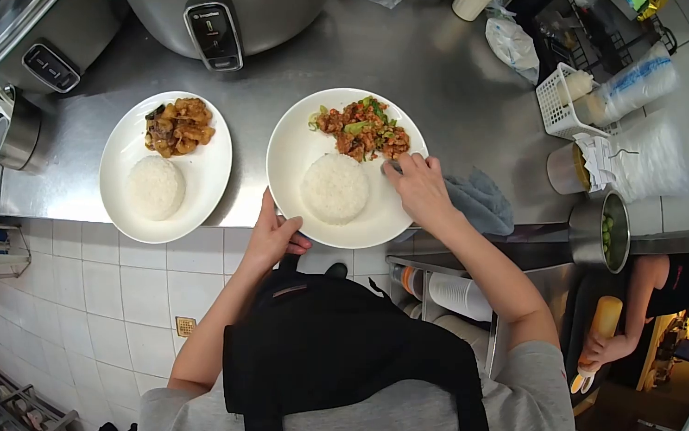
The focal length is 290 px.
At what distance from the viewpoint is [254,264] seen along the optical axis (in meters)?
0.34

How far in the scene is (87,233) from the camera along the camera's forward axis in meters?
1.05

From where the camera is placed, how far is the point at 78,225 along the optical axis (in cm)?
104.7

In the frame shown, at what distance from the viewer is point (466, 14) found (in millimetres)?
539

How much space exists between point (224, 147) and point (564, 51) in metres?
0.96

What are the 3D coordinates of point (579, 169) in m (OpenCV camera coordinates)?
(0.495, -0.090, 0.442)

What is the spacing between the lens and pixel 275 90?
476mm

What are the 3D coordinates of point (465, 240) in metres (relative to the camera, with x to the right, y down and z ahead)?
(0.163, 0.034, 0.362)

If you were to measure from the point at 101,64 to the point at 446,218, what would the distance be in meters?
0.76

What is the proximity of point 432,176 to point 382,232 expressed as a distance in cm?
11.1

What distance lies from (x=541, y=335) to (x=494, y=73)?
24.50 inches

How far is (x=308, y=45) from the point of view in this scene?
20.00 inches

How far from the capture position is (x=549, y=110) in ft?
1.73

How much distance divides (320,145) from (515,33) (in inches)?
22.96

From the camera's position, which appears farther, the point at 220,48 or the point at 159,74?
the point at 159,74

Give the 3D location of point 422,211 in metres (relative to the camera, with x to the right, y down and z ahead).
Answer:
(0.106, -0.005, 0.376)

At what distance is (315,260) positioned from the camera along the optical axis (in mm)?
1222

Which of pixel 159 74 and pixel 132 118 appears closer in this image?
pixel 132 118

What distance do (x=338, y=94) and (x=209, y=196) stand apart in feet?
0.87

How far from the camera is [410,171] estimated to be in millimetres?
405
